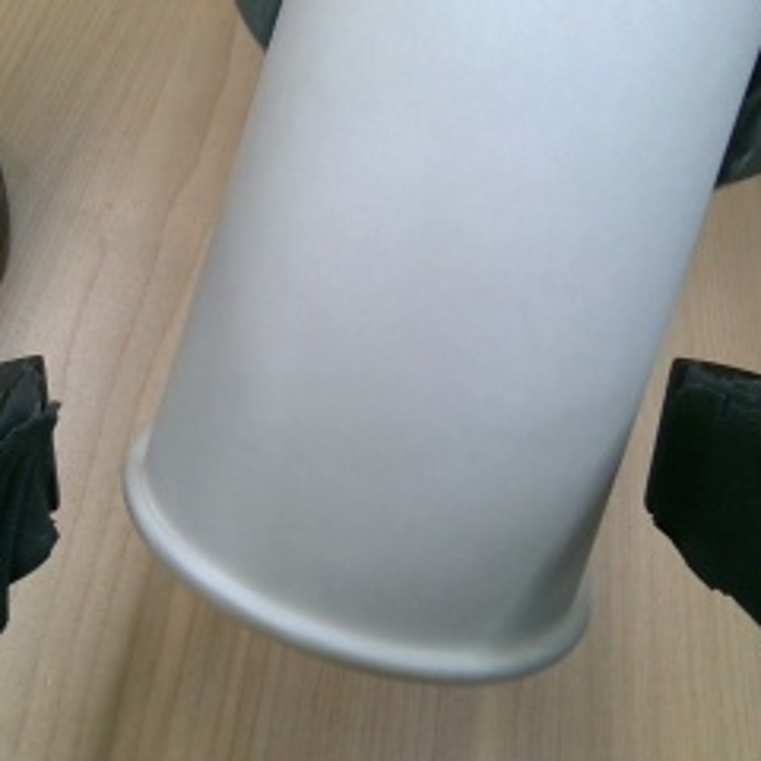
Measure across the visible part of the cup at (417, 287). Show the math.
Physical span: about 4.6 cm
Edge pixels: (219, 227), (650, 359)
Span in pixels = sqrt((650 - 219)^2 + (359 - 227)^2) = 451 px
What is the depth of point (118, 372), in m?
0.190
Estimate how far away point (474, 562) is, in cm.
7.1
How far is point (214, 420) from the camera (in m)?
0.077
